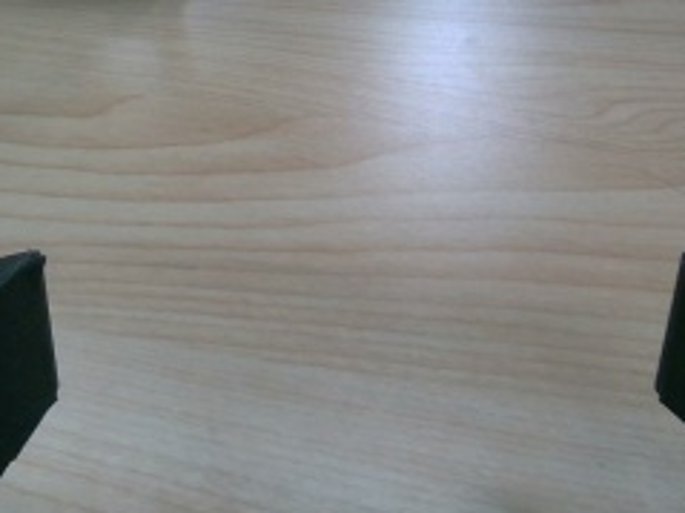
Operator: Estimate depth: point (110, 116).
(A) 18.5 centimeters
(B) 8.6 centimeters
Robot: (A)
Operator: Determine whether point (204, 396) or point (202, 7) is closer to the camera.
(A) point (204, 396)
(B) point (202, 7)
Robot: (A)
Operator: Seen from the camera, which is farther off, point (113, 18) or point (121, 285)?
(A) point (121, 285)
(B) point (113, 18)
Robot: (B)
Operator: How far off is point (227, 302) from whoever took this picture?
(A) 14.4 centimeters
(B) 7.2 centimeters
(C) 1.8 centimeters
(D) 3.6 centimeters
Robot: (A)
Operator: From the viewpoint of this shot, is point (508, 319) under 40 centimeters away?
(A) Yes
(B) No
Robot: (A)
